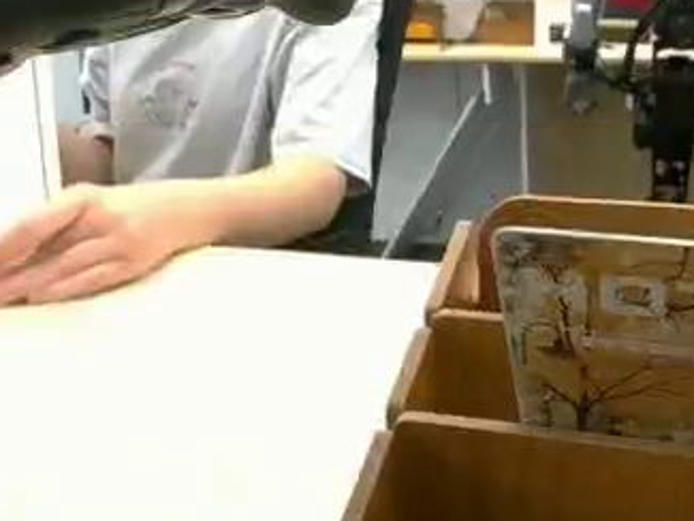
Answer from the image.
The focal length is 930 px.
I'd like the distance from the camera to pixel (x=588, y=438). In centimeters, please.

13.8

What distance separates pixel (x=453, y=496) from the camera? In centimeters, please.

14.8

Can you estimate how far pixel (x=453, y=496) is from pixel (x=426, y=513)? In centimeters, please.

0.6

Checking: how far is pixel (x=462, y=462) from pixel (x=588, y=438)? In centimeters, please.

2.0

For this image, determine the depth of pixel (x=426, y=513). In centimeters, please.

15.1

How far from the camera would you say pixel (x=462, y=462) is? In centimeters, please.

14.6

